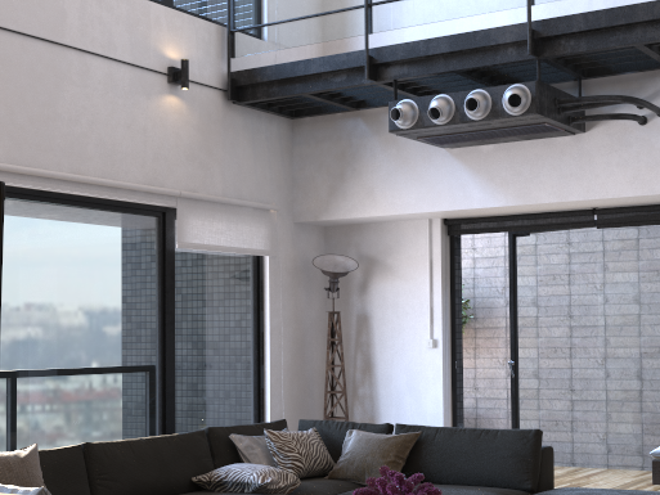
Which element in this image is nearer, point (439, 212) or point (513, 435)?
point (513, 435)

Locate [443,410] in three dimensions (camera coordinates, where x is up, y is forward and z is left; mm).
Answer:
(-1142, 7910, -792)

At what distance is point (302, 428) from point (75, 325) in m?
1.59

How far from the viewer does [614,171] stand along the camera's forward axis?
22.7 feet

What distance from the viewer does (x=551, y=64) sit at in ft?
21.9

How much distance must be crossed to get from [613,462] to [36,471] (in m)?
4.17

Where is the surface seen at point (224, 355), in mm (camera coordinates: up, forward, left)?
(-726, 7661, 705)

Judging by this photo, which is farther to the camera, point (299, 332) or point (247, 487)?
point (299, 332)

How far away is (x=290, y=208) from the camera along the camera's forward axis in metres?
8.22

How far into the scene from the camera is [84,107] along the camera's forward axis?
21.7ft

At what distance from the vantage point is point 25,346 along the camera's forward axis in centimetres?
627

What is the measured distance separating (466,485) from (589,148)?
7.24 feet

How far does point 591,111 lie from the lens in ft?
23.0

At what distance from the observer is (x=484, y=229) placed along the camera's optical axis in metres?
7.89

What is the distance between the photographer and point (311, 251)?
8421 mm

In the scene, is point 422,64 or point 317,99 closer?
point 422,64

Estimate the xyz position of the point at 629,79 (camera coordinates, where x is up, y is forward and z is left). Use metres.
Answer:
(1.02, 6.89, -1.82)

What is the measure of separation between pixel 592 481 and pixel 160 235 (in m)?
3.47

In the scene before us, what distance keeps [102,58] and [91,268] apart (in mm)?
1224

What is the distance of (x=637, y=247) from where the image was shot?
7.75 m

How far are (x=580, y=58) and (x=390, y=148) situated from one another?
5.26ft

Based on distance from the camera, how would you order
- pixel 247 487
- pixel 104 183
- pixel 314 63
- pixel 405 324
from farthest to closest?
pixel 405 324 > pixel 314 63 > pixel 104 183 > pixel 247 487

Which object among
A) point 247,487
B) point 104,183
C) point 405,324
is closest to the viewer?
point 247,487
